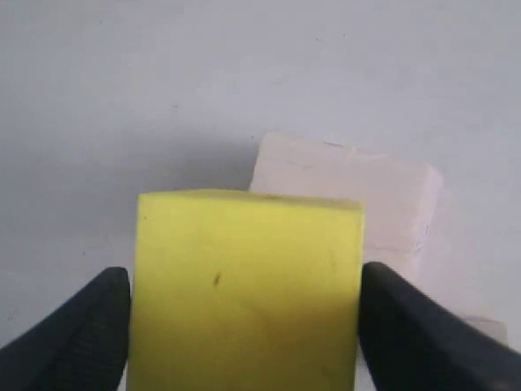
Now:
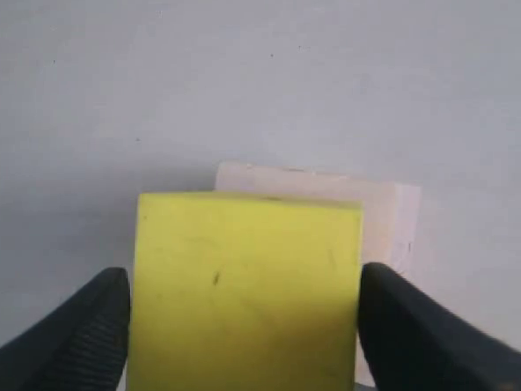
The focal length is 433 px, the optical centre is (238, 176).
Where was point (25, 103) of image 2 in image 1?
[68, 60]
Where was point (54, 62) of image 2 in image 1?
[99, 23]
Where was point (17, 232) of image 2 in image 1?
[48, 182]
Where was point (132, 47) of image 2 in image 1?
[178, 17]
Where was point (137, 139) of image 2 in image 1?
[174, 105]
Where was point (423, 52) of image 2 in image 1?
[461, 50]
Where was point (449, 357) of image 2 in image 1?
on the gripper
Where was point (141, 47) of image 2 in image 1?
[187, 18]
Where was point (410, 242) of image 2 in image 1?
[427, 224]
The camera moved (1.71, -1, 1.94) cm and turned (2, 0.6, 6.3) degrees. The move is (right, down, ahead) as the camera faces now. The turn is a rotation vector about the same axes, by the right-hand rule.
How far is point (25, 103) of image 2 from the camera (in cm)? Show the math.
Match in image 1: (68, 60)
Lens distortion: small
Corrected for the turn = (68, 60) rotated by (-2, -0.6, -6.3) degrees = (53, 95)
Disparity in x = 53 - 25 = 28 px
Pixels from centre = 53 - 238 = -185 px
Depth = (focal length * move right - pixels from centre * move ahead) / disparity = (433 * 1.71 - (-185) * 1.94) / 28 = (740.43 - (-358.9)) / 28 = 1099.33 / 28 = 39.3 cm
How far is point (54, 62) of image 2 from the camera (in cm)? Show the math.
Match in image 1: (99, 23)
Lens distortion: small
Corrected for the turn = (99, 23) rotated by (-2, -0.6, -6.3) degrees = (81, 55)
Disparity in x = 81 - 54 = 27 px
Pixels from centre = 81 - 238 = -157 px
Depth = (focal length * move right - pixels from centre * move ahead) / disparity = (433 * 1.71 - (-157) * 1.94) / 27 = (740.43 - (-304.58)) / 27 = 1045.01 / 27 = 38.7 cm
